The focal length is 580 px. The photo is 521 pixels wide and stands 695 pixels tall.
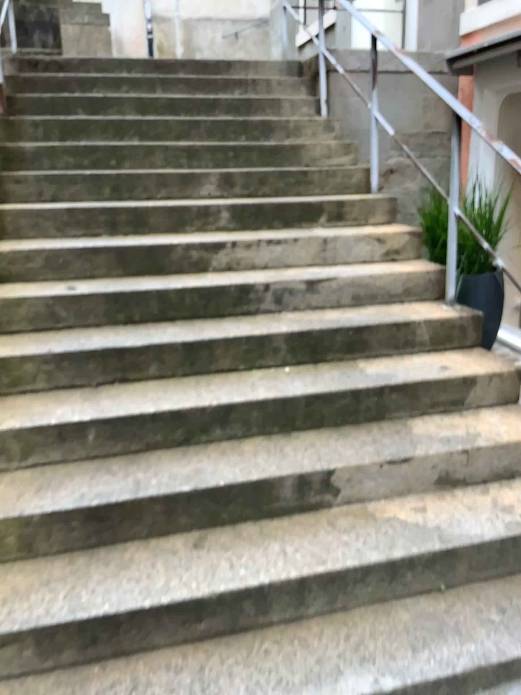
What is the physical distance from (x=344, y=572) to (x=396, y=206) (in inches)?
95.8

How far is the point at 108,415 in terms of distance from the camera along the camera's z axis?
2213mm

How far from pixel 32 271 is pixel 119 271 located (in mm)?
406

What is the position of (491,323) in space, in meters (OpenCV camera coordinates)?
(1.43, -0.10, 3.60)

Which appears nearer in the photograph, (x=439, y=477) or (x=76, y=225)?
(x=439, y=477)

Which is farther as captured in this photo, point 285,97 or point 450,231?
point 285,97

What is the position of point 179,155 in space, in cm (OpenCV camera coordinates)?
(-53, -121, 383)

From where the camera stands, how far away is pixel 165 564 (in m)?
1.85

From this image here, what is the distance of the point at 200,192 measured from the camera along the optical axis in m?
3.53

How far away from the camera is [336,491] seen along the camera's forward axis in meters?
2.14

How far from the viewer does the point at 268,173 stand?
378 centimetres

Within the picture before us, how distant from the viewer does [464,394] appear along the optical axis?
2.61 metres

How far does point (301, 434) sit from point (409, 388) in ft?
1.93

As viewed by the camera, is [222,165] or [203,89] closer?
[222,165]

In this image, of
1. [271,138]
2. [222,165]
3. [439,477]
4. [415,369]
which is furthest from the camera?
[271,138]

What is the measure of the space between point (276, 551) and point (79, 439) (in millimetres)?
859

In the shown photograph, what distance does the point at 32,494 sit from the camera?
1980 millimetres

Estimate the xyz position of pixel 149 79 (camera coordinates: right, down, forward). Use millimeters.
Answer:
(-880, -2084, 4660)

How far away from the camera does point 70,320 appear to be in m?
2.61

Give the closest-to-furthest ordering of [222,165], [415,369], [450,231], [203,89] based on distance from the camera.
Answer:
[415,369] < [450,231] < [222,165] < [203,89]

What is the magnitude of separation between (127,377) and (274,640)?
1155 mm

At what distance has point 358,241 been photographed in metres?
3.34

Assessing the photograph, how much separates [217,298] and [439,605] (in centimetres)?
165
